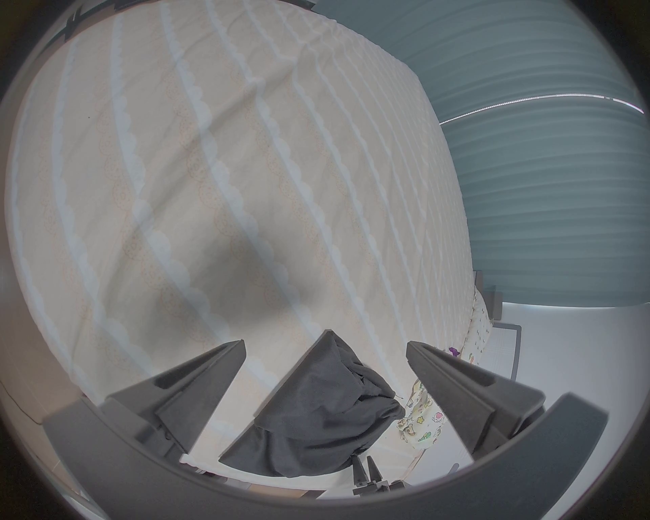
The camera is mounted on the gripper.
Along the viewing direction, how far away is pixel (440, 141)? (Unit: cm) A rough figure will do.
65
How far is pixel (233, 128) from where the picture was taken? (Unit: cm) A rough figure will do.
14
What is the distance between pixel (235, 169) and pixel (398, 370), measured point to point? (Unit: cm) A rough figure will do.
47
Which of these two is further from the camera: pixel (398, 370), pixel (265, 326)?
pixel (398, 370)
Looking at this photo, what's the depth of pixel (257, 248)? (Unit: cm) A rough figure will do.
16
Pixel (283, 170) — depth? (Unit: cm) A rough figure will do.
18
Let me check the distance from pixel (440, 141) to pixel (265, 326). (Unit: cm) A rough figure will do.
102
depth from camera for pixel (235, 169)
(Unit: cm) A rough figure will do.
14
